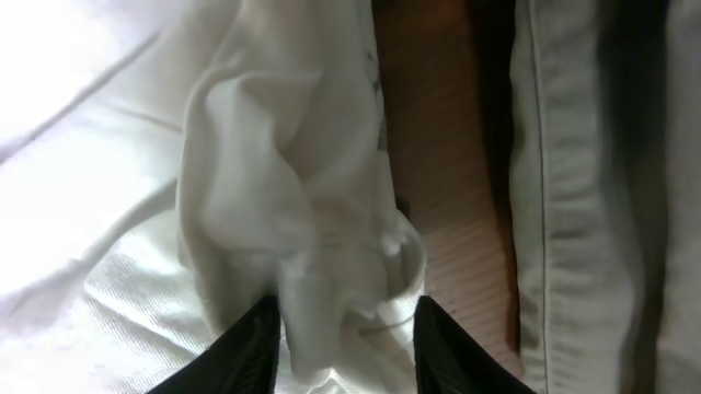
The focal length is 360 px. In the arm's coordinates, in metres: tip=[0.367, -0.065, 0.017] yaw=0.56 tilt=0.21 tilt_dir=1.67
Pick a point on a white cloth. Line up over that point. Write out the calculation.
White cloth: at (89, 322)
Going straight down, the gripper lands at: (345, 322)
Offset right in the image ~ -0.084 m
Offset up in the image ~ -0.013 m
Image right, in the arm's axes = (cos(yaw), sin(yaw)) = (cos(0.56), sin(0.56)) = (0.847, 0.531)
Image up, in the arm's axes = (-sin(yaw), cos(yaw)) = (-0.531, 0.847)
Move = offset right * image right + offset up * image up = -0.084 * (0.847, 0.531) + (-0.013) * (-0.531, 0.847) = (-0.064, -0.056) m
Target = tip + move = (0.367, -0.065) + (-0.064, -0.056) = (0.303, -0.121) m
Distance to move = sqrt((-0.064)**2 + (-0.056)**2) = 0.085 m
Already lined up (within 0.02 m)? 0.085 >= 0.02, so no
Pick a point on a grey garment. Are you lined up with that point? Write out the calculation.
Grey garment: at (599, 143)
Going straight down, the gripper lands at: (345, 322)
Offset right in the image ~ 0.057 m
Offset up in the image ~ 0.049 m
Image right, in the arm's axes = (cos(yaw), sin(yaw)) = (cos(0.56), sin(0.56)) = (0.847, 0.531)
Image up, in the arm's axes = (-sin(yaw), cos(yaw)) = (-0.531, 0.847)
Move = offset right * image right + offset up * image up = 0.057 * (0.847, 0.531) + 0.049 * (-0.531, 0.847) = (0.022, 0.072) m
Target = tip + move = (0.367, -0.065) + (0.022, 0.072) = (0.389, 0.007) m
Distance to move = sqrt(0.022**2 + 0.072**2) = 0.075 m
Lined up (within 0.02 m)? 0.075 >= 0.02, so no
